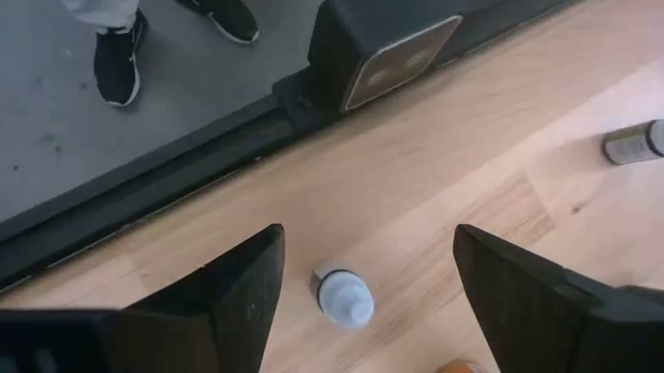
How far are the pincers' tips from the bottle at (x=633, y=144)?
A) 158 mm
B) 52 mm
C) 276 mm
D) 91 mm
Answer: A
